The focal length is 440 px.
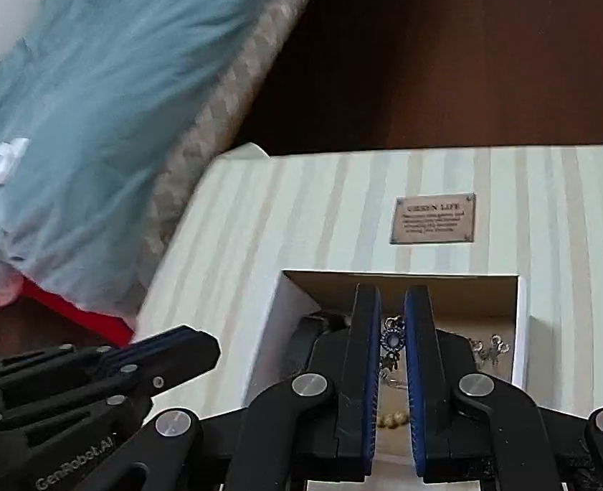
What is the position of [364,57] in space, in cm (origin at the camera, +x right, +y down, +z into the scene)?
(18.8, -59.6, 130.5)

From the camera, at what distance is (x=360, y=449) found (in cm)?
6.7

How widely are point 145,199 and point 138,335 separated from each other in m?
0.187

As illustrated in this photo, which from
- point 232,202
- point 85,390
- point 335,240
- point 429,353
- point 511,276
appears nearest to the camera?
point 429,353

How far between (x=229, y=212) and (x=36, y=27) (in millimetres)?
1650

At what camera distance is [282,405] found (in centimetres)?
7.5

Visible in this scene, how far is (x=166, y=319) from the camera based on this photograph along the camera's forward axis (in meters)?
0.471

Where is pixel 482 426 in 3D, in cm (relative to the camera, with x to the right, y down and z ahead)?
(3.0, 3.3, 6.9)

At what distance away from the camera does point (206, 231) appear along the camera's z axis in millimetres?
509

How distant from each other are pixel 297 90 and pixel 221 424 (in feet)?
4.555

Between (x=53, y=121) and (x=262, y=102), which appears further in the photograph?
(x=262, y=102)

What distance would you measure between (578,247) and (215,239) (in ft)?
1.211

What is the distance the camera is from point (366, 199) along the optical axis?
0.421m

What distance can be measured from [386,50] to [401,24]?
151mm

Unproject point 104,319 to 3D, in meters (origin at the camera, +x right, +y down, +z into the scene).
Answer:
(-0.348, 0.135, 0.715)

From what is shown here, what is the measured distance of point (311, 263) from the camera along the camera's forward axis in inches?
16.35

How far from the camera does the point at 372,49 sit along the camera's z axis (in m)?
1.308

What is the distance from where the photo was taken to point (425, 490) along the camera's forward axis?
0.271 metres

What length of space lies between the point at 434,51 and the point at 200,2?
789mm

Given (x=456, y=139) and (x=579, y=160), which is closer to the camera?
(x=579, y=160)

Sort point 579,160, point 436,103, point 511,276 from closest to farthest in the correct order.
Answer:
point 511,276
point 579,160
point 436,103

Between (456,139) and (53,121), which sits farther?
(456,139)

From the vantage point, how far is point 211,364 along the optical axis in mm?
202
